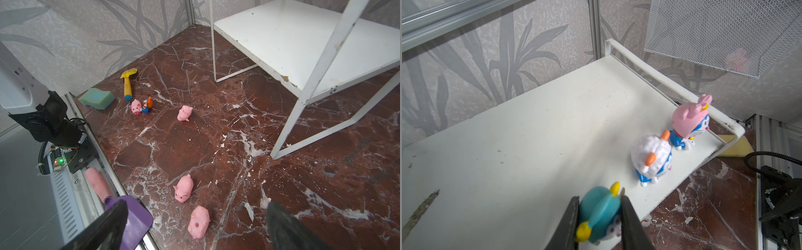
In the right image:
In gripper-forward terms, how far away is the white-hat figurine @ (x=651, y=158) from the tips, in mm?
11mm
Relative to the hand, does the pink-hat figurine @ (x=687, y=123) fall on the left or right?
right
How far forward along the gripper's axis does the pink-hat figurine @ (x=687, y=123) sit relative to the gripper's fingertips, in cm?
3.9cm
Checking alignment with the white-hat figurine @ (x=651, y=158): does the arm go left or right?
right
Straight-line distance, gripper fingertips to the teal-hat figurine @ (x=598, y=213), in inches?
0.9in
